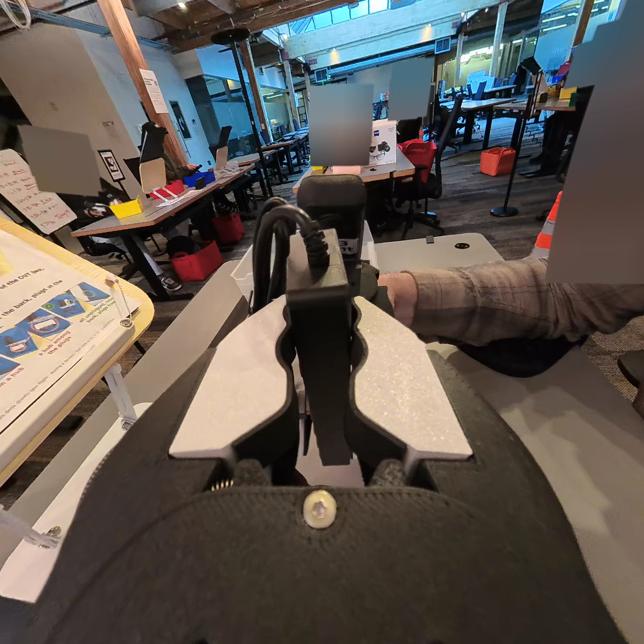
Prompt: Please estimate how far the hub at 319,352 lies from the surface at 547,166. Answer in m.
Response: 4.90 m

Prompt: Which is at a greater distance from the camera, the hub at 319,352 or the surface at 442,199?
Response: the surface at 442,199

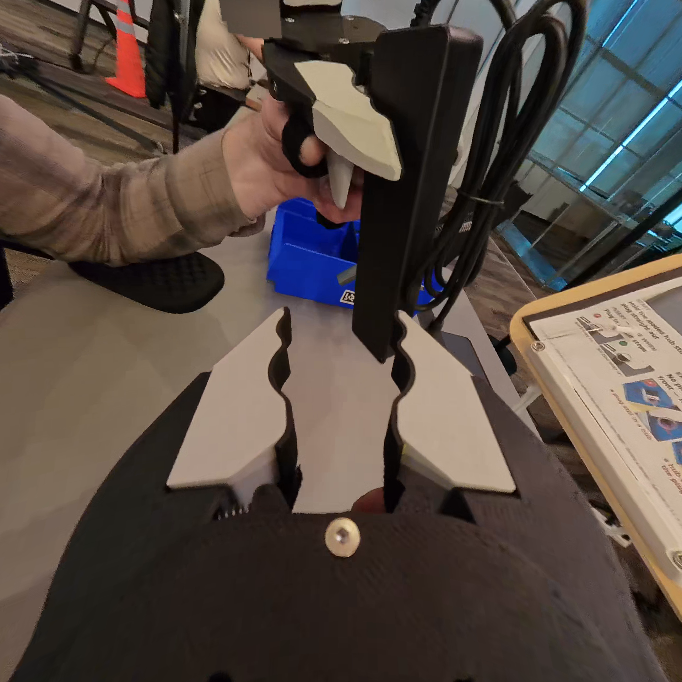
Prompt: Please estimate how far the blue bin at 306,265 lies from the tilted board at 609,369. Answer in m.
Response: 0.38 m

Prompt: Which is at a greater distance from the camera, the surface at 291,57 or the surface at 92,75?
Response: the surface at 92,75

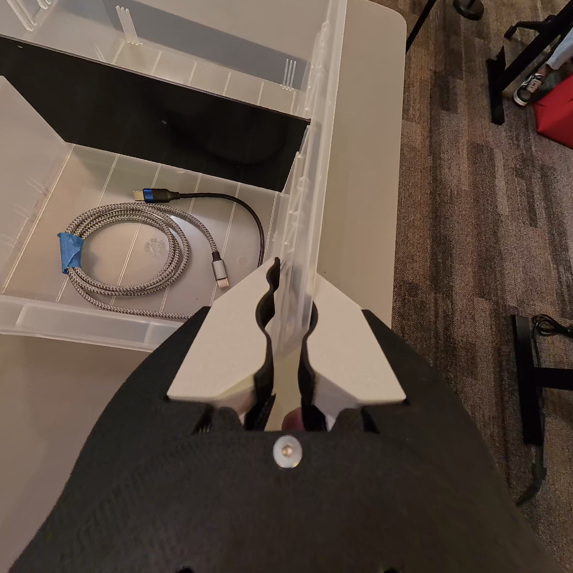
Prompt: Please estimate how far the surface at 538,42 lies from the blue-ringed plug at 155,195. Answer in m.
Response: 2.31 m

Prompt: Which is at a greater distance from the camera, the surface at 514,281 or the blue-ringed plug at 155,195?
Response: the surface at 514,281

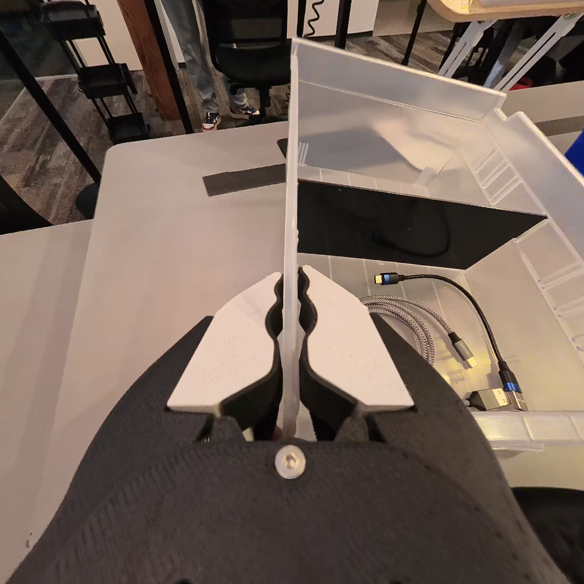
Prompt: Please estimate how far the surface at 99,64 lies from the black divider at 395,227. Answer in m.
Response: 4.13 m

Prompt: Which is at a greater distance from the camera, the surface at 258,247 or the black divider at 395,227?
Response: the surface at 258,247

